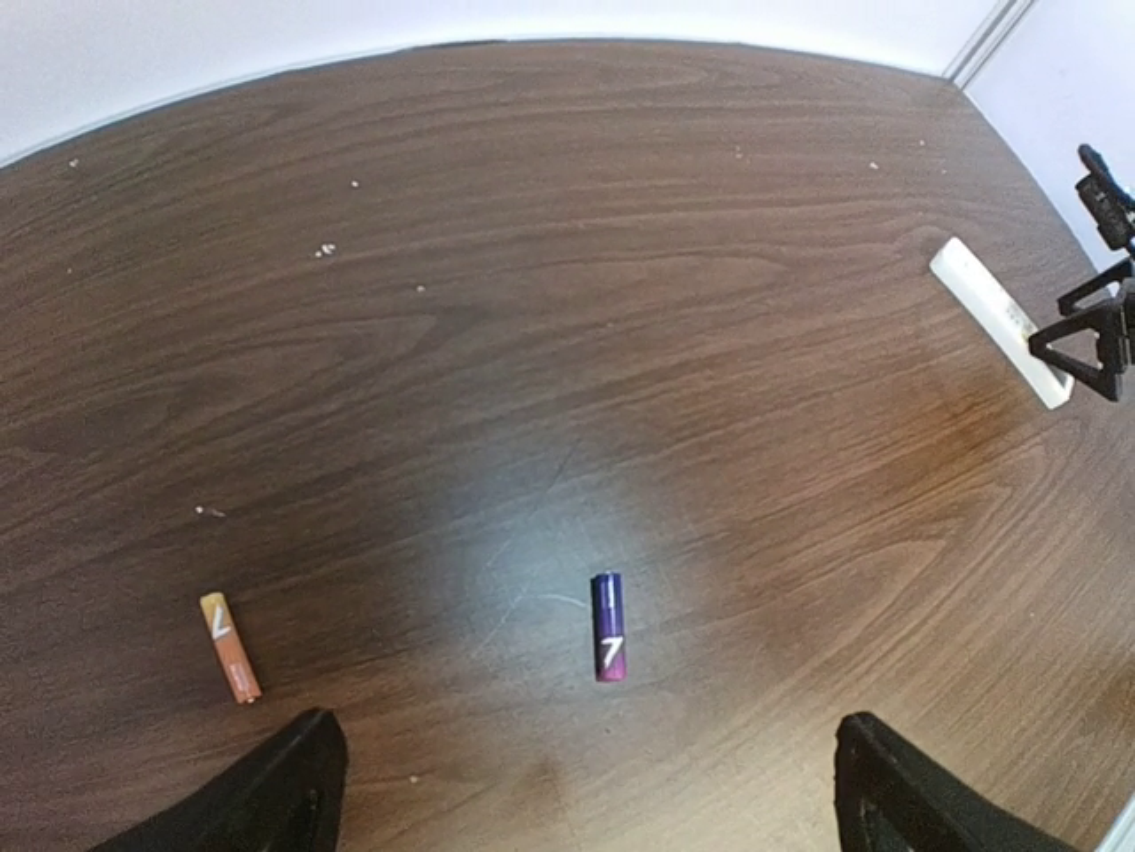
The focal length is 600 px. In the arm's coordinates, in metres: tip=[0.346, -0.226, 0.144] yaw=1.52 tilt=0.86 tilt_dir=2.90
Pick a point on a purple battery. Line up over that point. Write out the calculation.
Purple battery: pixel (605, 584)
Spot straight below the gripper: (513, 719)
Error right in the picture ≈ 0.034 m
Error up in the picture ≈ 0.055 m
Picture right, in the arm's axes = (cos(yaw), sin(yaw)) = (cos(1.52), sin(1.52)) = (0.051, 0.999)
Picture up, in the arm's axes = (-sin(yaw), cos(yaw)) = (-0.999, 0.051)
Move = error right * picture right + error up * picture up = 0.034 * (0.051, 0.999) + 0.055 * (-0.999, 0.051) = (-0.053, 0.037) m
Goal = tip + move = (0.346, -0.226) + (-0.053, 0.037) = (0.293, -0.189) m
Distance to move = sqrt((-0.053)^2 + 0.037^2) = 0.065 m
Lined up before the move (within 0.02 m)? 0.065 >= 0.02, so no
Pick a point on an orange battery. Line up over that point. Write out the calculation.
Orange battery: pixel (226, 639)
Spot straight below the gripper: (513, 719)
Error right in the picture ≈ -0.114 m
Error up in the picture ≈ 0.019 m
Picture right, in the arm's axes = (cos(yaw), sin(yaw)) = (cos(1.52), sin(1.52)) = (0.051, 0.999)
Picture up, in the arm's axes = (-sin(yaw), cos(yaw)) = (-0.999, 0.051)
Move = error right * picture right + error up * picture up = -0.114 * (0.051, 0.999) + 0.019 * (-0.999, 0.051) = (-0.025, -0.113) m
Goal = tip + move = (0.346, -0.226) + (-0.025, -0.113) = (0.321, -0.339) m
Distance to move = sqrt((-0.025)^2 + (-0.113)^2) = 0.116 m
Lined up before the move (within 0.02 m)? 0.116 >= 0.02, so no
